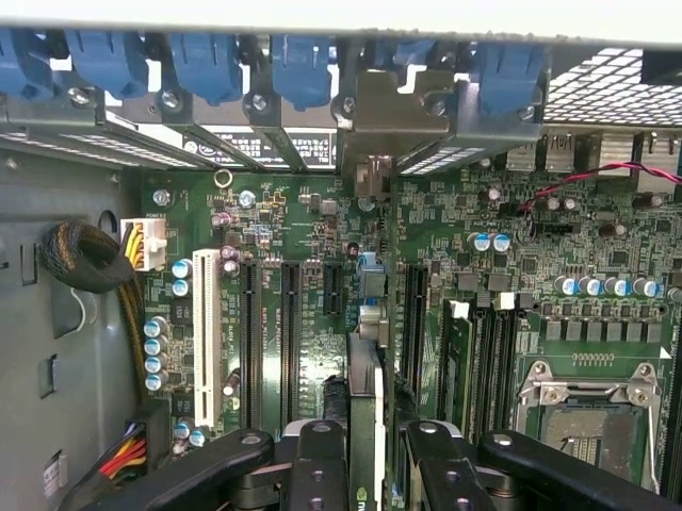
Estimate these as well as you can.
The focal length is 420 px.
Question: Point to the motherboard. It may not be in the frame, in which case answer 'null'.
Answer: (310, 212)

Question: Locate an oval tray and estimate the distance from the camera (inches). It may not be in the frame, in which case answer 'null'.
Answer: null

